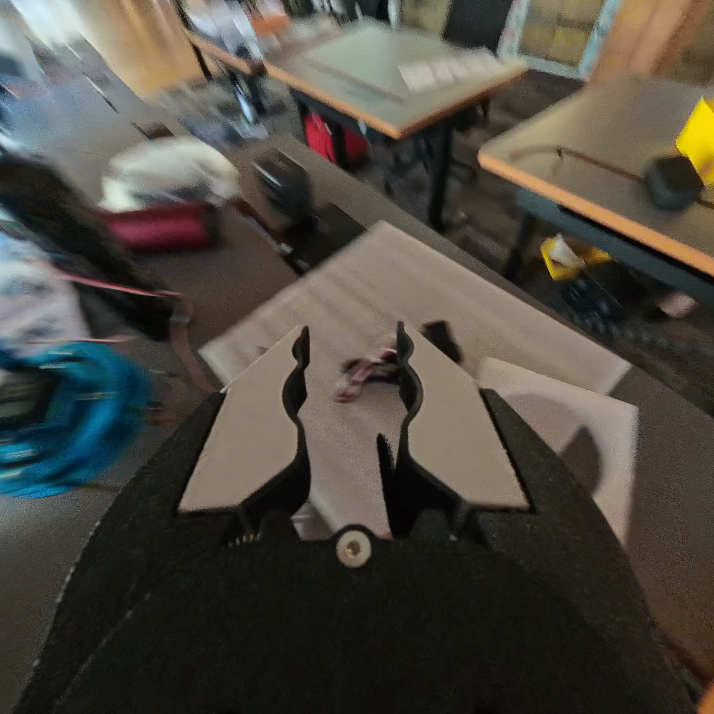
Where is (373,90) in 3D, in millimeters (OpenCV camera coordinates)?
(78, -1221, 1380)

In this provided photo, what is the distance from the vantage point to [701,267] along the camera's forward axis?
0.66 metres

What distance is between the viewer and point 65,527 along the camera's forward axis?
10.05 inches

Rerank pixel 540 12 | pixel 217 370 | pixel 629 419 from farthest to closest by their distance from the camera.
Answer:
pixel 540 12
pixel 217 370
pixel 629 419

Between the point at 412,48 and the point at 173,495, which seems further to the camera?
the point at 412,48

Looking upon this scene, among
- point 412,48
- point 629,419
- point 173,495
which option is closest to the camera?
point 173,495

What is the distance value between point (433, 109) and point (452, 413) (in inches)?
61.26

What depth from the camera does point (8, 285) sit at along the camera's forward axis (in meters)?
0.41

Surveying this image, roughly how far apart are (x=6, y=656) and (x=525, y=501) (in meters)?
0.37

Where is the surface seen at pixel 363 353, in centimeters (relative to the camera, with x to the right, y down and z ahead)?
(0.7, -0.3, 30.9)

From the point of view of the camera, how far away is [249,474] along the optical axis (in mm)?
68

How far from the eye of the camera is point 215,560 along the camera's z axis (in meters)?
0.05

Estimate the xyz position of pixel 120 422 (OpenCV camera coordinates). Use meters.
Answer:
(-0.182, 0.050, 0.231)

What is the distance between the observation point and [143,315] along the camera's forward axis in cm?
31.7

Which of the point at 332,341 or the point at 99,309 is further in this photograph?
the point at 99,309

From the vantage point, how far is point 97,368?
0.24m

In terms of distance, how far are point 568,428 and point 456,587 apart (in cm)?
26.1

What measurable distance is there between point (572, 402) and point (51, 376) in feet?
1.33

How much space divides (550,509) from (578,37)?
14.391 ft

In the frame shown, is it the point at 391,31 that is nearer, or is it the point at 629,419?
the point at 629,419

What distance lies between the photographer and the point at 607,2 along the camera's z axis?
2455 mm

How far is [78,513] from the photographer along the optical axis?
0.853 feet

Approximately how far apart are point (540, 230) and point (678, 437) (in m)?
2.06
